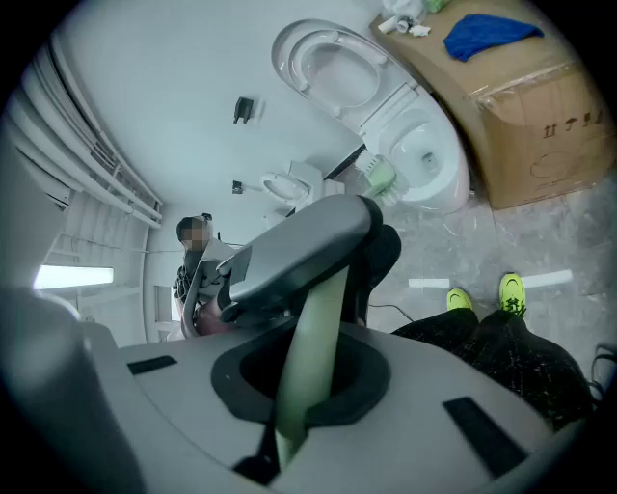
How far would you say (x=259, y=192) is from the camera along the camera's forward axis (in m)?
2.188

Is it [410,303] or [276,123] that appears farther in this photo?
[276,123]

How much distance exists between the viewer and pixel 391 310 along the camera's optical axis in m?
0.885

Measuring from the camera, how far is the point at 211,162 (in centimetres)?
146.1

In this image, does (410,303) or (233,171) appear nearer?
(410,303)

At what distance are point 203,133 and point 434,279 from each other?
7.118 feet

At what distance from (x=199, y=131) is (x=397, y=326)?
2.331 metres

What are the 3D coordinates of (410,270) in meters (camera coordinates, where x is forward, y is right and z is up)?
(0.813, 0.670, -0.166)

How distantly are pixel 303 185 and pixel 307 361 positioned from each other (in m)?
1.392

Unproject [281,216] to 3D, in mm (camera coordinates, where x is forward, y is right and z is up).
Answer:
(2700, -468, 532)

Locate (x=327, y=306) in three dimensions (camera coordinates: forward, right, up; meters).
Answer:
(0.082, 0.013, -0.036)

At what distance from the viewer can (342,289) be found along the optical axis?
0.090m

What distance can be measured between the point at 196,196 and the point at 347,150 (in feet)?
8.739

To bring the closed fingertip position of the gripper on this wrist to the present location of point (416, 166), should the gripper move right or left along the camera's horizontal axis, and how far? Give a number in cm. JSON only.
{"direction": "right", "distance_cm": 60.5}

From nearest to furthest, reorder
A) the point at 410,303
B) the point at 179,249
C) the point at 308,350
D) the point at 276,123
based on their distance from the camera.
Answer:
1. the point at 308,350
2. the point at 410,303
3. the point at 276,123
4. the point at 179,249

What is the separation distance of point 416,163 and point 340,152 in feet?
2.913

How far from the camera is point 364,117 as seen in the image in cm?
56.8

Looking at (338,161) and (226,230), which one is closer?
(338,161)

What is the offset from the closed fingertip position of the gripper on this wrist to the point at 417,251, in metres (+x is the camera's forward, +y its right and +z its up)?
(0.674, 0.708, 0.012)

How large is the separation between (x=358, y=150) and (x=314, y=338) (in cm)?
161.6

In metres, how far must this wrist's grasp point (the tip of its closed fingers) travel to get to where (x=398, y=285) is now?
1.019

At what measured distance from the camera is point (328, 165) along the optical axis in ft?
5.004

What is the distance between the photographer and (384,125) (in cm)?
53.6

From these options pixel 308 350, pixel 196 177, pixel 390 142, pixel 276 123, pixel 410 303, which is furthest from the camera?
pixel 196 177

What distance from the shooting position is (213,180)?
1847 mm

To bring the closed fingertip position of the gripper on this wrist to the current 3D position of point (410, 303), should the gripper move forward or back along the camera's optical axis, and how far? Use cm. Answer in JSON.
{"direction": "forward", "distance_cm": 67.0}

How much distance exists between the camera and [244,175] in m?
1.753
